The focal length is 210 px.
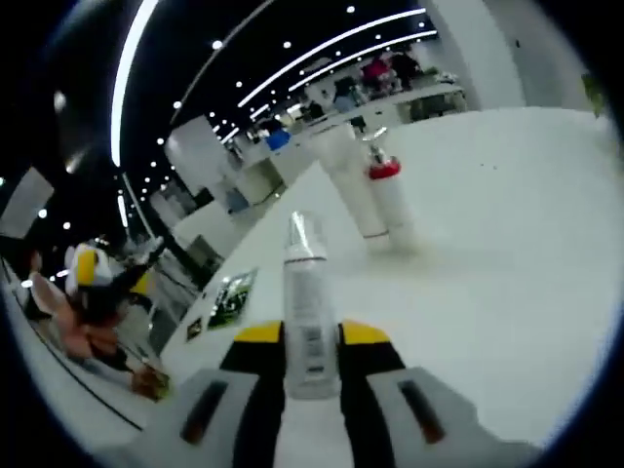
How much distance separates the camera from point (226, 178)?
12.931 feet

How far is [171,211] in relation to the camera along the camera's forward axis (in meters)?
4.253

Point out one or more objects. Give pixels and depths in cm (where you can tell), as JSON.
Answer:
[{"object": "clear cap", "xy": [300, 231]}, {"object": "red cap", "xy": [385, 170], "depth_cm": 20.6}, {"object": "white tube", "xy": [346, 180], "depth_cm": 24.0}, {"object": "white table", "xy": [507, 244]}]

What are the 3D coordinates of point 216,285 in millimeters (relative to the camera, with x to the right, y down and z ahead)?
(-258, 142, 490)

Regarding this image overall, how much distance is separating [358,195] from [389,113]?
2.049 meters

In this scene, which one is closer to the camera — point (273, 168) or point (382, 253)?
point (382, 253)

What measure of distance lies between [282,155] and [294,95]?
11.919 feet

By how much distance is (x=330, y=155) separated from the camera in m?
0.231

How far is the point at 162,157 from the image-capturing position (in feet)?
12.814

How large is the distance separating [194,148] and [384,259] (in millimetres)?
4770

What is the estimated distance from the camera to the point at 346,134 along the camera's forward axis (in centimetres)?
21.1

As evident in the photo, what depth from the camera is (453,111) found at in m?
2.077

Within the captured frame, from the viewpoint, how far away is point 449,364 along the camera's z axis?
0.422 ft

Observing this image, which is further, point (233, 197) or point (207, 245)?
point (233, 197)

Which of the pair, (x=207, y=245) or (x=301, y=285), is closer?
(x=301, y=285)

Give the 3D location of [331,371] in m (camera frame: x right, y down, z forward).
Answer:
(0.010, 0.078, 0.094)

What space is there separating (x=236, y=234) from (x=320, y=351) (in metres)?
2.160

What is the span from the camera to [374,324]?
8.37 inches
